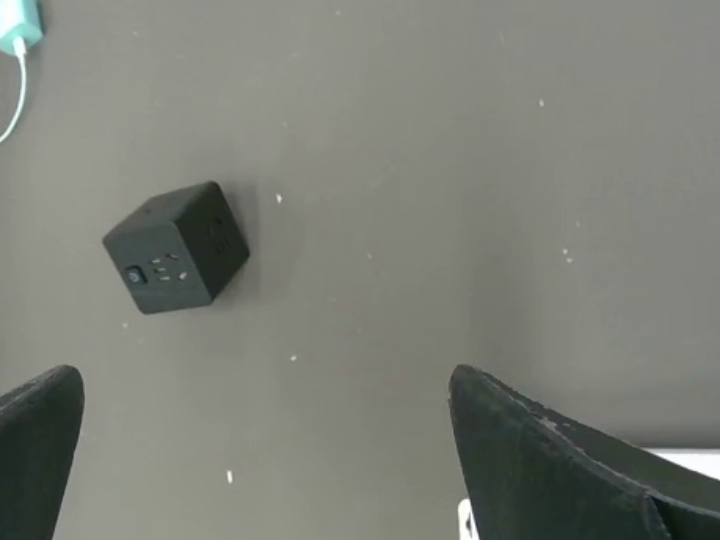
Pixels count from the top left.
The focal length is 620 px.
Reading the scene left to right like a line of text, which comes first, the plug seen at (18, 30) or the cube seen at (178, 250)?
the plug
For a time-of-flight sensor at the lens, would the plug or the cube seen at (178, 250) return its echo later? Answer the plug or the cube seen at (178, 250).
the plug
If you ran a tape measure from the lens to each object, which of the cube seen at (178, 250) or the plug would give the larger reading?
the plug
Suppose the picture is mirrored left-to-right. Is the plug then to the right or left of the cube seen at (178, 250)?
right
